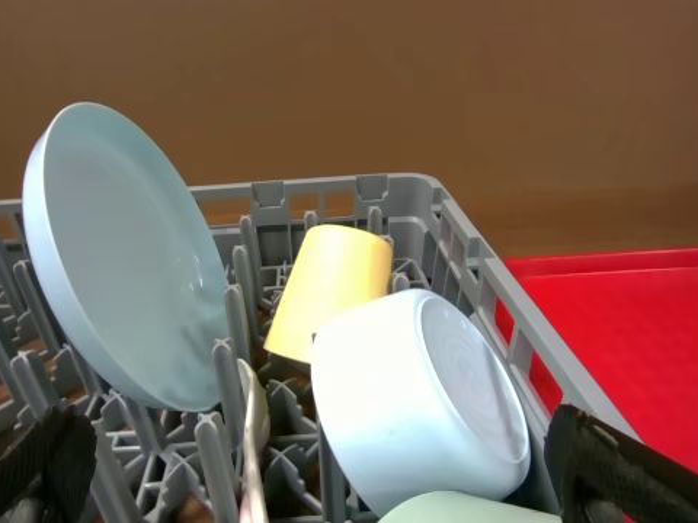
1. How much further along its pointing direction must the tool tip go to reach the level of the red tray near x=666, y=317? In inches, please. Digits only.
10.1
2. I need the distance from the fingertips to the yellow cup near x=341, y=270. In inches, please. Digits only.
7.3
3. Can you confirm the red tray near x=666, y=317 lies to the right of the end effector? (Y/N)
Y
